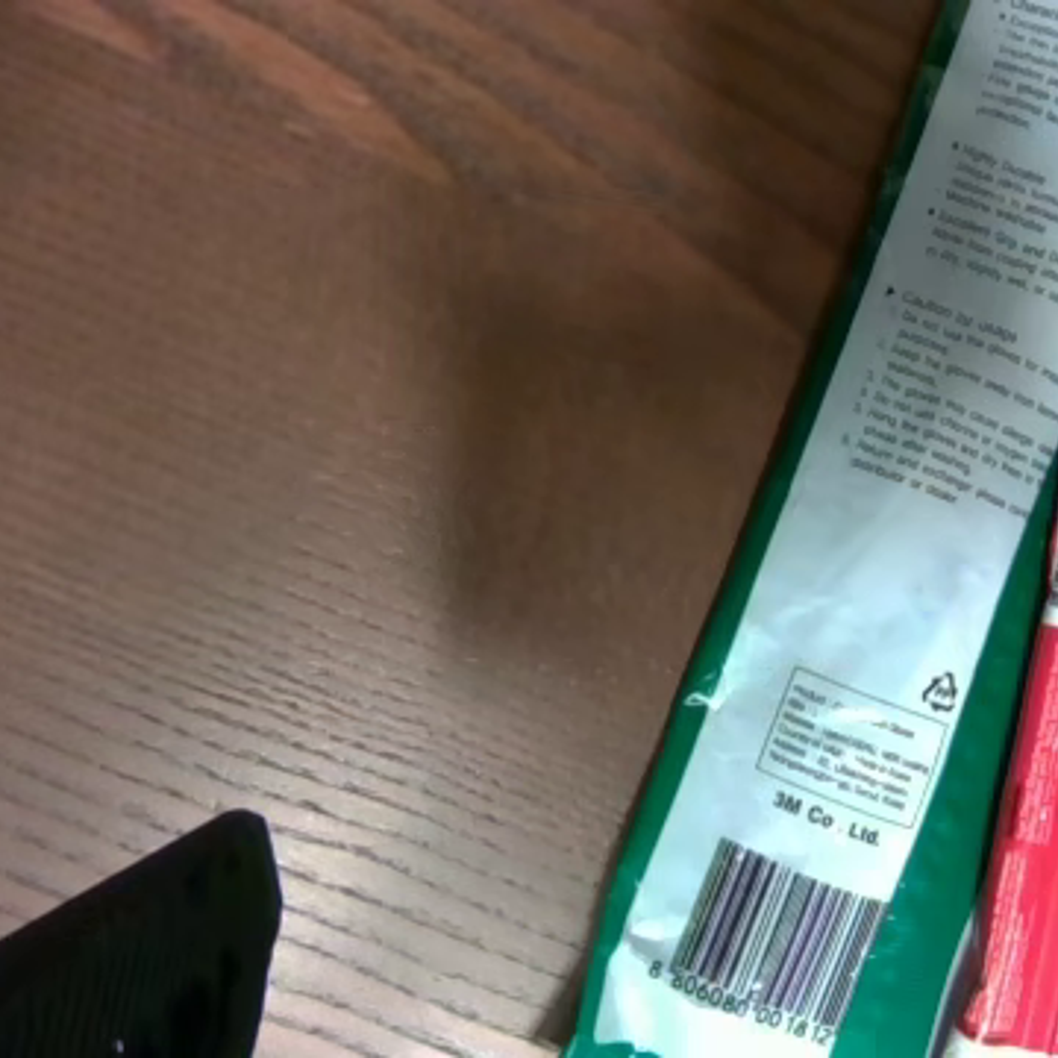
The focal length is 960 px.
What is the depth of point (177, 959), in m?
0.079
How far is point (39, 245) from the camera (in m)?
0.183
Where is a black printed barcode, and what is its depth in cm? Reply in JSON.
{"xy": [777, 936], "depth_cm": 19.1}
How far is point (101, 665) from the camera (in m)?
0.186
